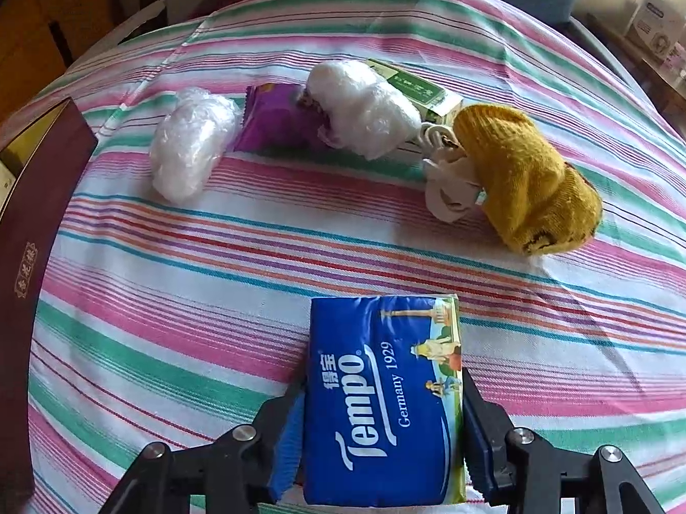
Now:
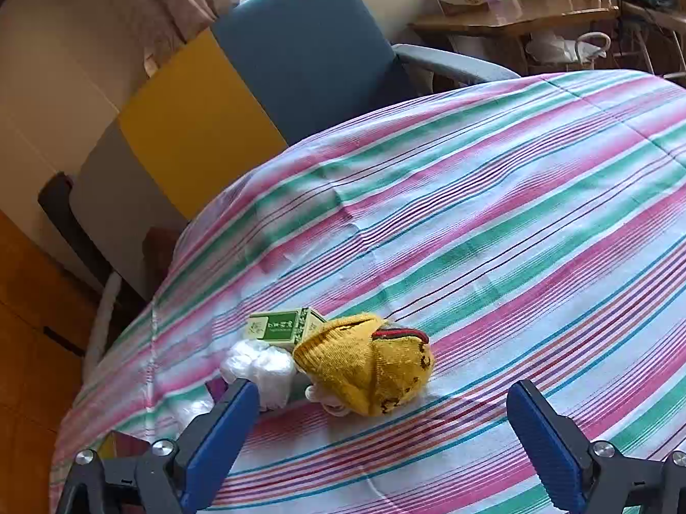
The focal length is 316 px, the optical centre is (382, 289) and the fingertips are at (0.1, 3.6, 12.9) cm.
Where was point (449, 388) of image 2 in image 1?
[559, 276]
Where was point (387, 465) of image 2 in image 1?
[467, 314]
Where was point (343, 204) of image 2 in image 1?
[505, 63]
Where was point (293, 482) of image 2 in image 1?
[304, 268]
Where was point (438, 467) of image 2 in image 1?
[523, 351]
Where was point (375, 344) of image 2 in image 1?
[570, 171]
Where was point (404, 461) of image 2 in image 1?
[489, 320]
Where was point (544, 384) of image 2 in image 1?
[631, 335]
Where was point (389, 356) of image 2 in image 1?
[583, 193]
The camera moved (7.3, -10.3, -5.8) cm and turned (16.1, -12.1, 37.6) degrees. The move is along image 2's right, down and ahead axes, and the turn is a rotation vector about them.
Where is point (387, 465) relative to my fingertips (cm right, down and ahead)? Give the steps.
Match in image 1: (467, 314)
Lens distortion: significant, but it mostly cancels in the depth
Corrected for the turn = (467, 314) rotated by (-16.1, 12.1, -37.6) degrees = (572, 318)
Shift in x = 572 - 387 = 185 px
Pixels from centre = 572 - 382 = 190 px
Depth = (focal length · move right - pixels from centre · move ahead) / shift = (316 · 7.3 - 190 · (-5.8)) / 185 = (2306.8 - (-1102)) / 185 = 3408.8 / 185 = 18.4 cm
Right of the camera ≈ 0.4 cm
Down from the camera ≈ 11.5 cm
Offset = (right, down, depth) - fingertips = (0.4, 11.5, 18.4) - (0.1, 3.6, 12.9) = (0.3, 7.9, 5.5) cm
Between the fingers? no
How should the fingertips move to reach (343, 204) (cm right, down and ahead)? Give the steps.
Match in image 1: (505, 63)
Lens distortion: too large to triangulate
Depth ≈ 32.8 cm
Right of the camera ≈ -4.1 cm
Down from the camera ≈ -9.2 cm
Offset = (right, down, depth) - fingertips = (-4.1, -9.2, 32.8) - (0.1, 3.6, 12.9) = (-4.2, -12.8, 19.9) cm
Between the fingers? no
